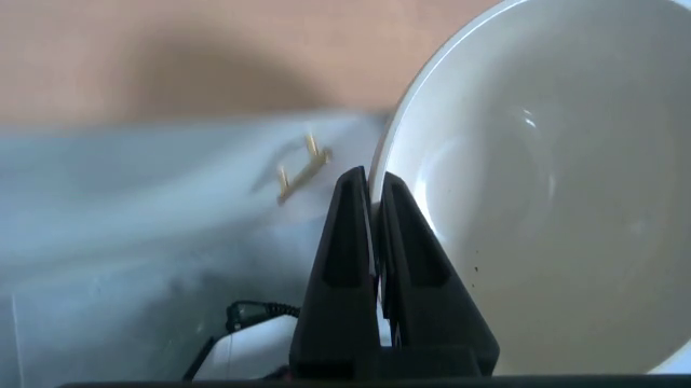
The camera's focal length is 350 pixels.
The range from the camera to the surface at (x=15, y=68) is 15.7cm.
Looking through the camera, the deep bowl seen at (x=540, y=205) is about 16.0cm away.
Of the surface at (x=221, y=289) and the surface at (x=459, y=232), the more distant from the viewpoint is the surface at (x=221, y=289).
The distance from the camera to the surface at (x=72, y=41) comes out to 17.1cm.
